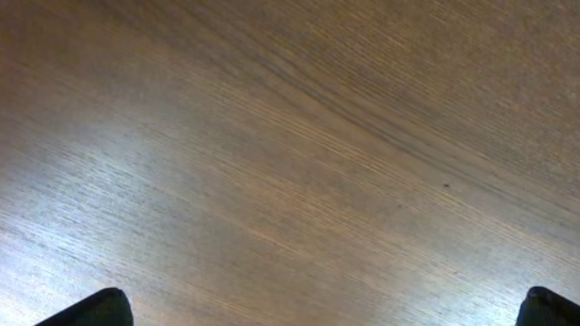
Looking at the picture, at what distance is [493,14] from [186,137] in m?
0.213

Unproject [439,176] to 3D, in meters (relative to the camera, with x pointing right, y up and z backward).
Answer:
(0.102, -0.009, -0.263)

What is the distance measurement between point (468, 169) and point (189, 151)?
0.193 m

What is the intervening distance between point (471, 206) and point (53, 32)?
30.4cm

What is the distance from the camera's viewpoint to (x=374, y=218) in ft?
0.923

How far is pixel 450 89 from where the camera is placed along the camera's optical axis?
0.799 ft

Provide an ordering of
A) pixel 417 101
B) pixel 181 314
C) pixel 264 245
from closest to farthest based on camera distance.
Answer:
1. pixel 417 101
2. pixel 264 245
3. pixel 181 314

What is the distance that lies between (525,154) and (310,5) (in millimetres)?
168

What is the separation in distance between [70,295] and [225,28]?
0.264 metres

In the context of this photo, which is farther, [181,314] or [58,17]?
[181,314]

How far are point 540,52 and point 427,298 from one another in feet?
0.623

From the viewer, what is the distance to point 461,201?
266mm

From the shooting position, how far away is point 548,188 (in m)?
0.252

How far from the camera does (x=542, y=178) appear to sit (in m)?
0.251

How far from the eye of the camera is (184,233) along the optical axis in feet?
1.028

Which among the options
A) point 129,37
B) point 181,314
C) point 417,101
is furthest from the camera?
point 181,314

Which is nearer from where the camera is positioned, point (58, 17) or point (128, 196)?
point (58, 17)

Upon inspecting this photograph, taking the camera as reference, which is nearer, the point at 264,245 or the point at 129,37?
the point at 129,37

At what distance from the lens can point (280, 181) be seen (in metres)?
0.285

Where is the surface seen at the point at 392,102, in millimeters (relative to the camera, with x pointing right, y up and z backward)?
(67, 39, -253)

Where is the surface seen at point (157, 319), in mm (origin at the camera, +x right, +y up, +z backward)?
(-111, -132, -348)

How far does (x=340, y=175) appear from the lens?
275 millimetres

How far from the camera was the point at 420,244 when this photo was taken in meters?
0.281
